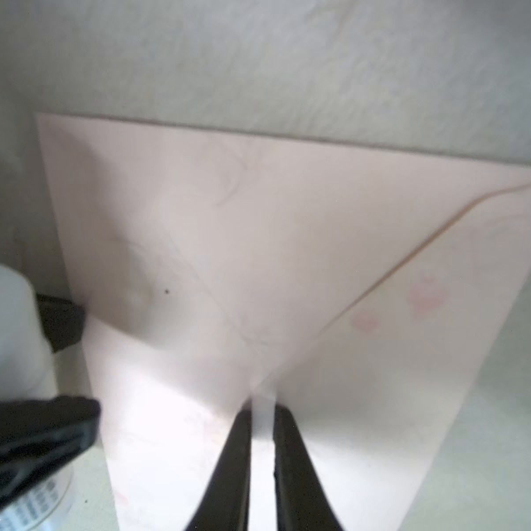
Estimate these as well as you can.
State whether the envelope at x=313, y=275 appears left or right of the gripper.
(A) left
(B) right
(B) right
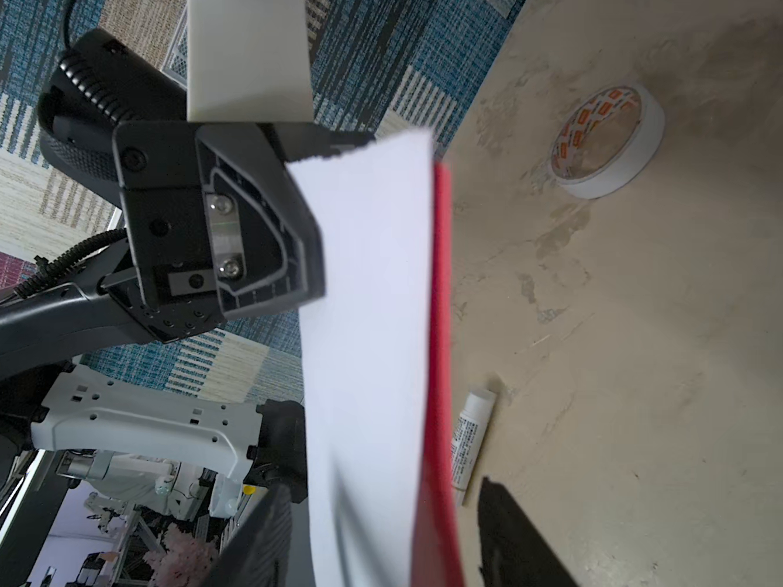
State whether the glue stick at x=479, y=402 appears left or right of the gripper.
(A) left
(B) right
(B) right
